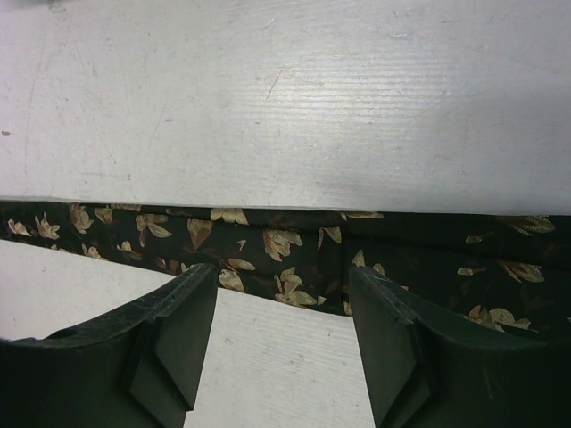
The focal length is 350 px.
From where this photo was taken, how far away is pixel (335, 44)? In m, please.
approximately 0.19 metres

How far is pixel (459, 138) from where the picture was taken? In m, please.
approximately 0.17 metres

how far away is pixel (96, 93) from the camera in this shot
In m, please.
approximately 0.26 metres

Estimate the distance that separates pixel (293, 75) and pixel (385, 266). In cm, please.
approximately 12 centimetres

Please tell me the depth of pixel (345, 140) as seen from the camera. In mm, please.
approximately 196 millimetres

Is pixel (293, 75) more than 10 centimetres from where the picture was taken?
yes

